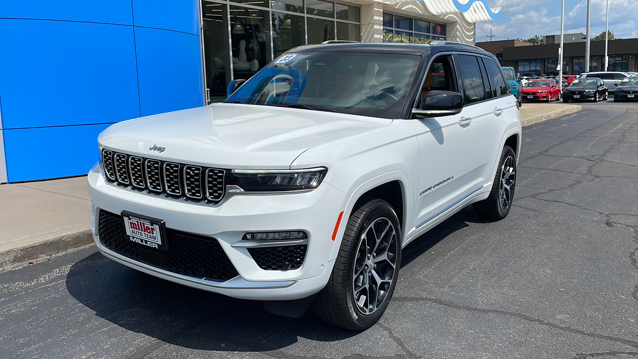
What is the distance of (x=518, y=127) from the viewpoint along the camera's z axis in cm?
625

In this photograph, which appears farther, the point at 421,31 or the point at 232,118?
the point at 421,31

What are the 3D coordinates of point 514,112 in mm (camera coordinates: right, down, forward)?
(2247, -767, 6238)

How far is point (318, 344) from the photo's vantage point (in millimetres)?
3334

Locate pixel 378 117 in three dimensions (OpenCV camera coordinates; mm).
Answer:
(427, -450, 3916)

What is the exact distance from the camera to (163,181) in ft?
10.4

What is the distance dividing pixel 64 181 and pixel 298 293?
250 inches

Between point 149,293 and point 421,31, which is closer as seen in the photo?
point 149,293

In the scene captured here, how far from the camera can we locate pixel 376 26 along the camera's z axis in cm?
2081

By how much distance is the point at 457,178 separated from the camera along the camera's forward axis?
186 inches

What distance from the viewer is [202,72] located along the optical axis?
10.8m

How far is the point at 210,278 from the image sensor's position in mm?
3074

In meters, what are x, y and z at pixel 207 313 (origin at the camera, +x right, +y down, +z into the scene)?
(-0.76, 0.92, 3.73)

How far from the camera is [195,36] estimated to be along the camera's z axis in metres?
10.2

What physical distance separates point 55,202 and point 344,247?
474cm

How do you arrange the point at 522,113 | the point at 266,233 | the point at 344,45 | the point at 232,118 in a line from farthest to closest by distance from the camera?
the point at 522,113, the point at 344,45, the point at 232,118, the point at 266,233

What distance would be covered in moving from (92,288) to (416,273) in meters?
2.59

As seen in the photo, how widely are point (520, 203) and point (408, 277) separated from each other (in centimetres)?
325

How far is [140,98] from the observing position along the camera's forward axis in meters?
9.09

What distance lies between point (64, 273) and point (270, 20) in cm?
1297

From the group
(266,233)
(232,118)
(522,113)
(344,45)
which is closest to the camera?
(266,233)

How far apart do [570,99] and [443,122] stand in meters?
33.2

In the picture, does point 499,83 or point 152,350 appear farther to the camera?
point 499,83
